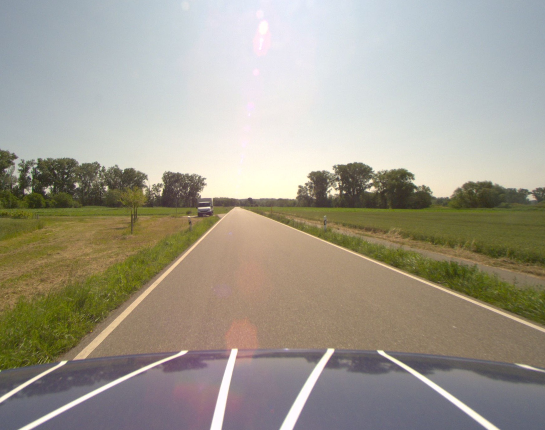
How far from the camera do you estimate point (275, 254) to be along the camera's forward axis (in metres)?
9.49

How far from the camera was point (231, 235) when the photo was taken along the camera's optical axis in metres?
15.0

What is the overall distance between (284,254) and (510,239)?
12960 millimetres

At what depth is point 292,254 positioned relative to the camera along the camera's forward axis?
31.4 feet

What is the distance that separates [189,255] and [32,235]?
16680mm

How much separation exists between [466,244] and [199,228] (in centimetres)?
1323

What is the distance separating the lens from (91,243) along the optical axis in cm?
1497

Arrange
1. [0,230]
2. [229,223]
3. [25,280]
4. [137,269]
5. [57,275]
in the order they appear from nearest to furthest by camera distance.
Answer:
[137,269]
[25,280]
[57,275]
[0,230]
[229,223]

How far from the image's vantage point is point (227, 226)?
69.8 feet

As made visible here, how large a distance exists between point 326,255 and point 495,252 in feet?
21.4

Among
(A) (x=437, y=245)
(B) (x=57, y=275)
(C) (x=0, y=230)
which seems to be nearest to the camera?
(B) (x=57, y=275)

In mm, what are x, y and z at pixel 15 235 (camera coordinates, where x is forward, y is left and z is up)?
(16081, 16430, -1314)

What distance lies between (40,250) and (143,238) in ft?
21.2

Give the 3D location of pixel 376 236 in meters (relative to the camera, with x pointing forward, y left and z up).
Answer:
(17.68, -5.88, -1.25)

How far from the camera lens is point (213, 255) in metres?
9.23

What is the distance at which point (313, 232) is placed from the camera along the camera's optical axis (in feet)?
53.8

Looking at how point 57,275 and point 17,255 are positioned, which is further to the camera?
point 17,255

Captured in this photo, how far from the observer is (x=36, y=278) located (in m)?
7.61

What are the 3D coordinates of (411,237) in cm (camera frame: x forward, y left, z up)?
(1682, -740, -118)

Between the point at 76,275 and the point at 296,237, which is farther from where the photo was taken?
the point at 296,237

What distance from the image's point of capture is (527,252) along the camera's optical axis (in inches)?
424

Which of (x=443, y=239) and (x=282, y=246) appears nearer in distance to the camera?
(x=282, y=246)

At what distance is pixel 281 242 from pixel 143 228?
1563cm
